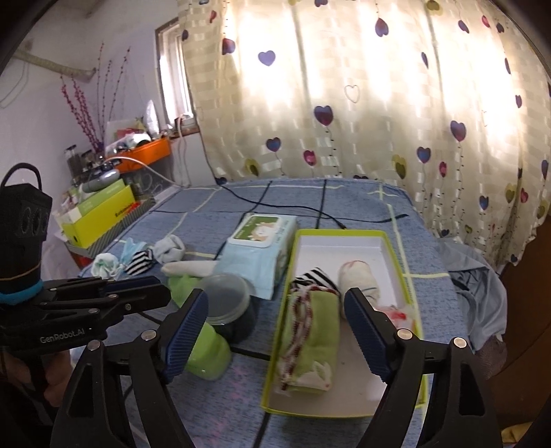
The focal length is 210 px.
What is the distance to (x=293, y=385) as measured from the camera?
0.505ft

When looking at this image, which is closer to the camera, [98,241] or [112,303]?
[112,303]

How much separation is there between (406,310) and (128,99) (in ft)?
3.907

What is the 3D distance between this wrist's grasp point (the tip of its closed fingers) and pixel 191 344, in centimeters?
6.2

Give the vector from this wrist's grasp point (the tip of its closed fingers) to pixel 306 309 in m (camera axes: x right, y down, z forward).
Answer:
(0.030, 0.037, 0.068)

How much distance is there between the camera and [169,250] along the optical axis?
342 mm

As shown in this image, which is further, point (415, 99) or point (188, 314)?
point (415, 99)

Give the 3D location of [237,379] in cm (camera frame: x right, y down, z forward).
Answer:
(-4.1, 15.8, 19.0)

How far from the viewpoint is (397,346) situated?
6.4 cm

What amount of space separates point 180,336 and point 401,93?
649mm

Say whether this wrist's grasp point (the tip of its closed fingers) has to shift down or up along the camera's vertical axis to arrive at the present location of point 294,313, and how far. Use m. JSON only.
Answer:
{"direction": "down", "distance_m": 0.042}

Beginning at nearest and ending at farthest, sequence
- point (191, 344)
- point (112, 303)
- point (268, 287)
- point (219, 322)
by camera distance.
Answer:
point (191, 344) → point (112, 303) → point (219, 322) → point (268, 287)

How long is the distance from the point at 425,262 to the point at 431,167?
13.67 inches

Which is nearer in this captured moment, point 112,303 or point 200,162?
point 112,303

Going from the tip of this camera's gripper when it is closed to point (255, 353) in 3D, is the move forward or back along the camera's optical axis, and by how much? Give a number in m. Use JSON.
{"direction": "forward", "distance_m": 0.087}

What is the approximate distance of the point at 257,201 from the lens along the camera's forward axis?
553mm

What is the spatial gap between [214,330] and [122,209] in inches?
25.34

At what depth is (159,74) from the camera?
583mm

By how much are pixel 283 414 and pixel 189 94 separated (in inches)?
33.87

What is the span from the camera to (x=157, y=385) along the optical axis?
0.149 feet

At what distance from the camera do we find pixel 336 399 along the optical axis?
6.15 inches

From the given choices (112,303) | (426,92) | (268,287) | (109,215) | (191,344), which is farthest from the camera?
(109,215)

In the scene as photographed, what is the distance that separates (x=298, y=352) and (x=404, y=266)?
9.17 inches

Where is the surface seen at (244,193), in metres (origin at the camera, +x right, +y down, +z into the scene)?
(-0.088, -0.119, 0.603)

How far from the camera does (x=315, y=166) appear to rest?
24.06 inches

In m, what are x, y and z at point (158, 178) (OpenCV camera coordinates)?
(-0.477, -0.229, 0.757)

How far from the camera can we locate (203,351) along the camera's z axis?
166 millimetres
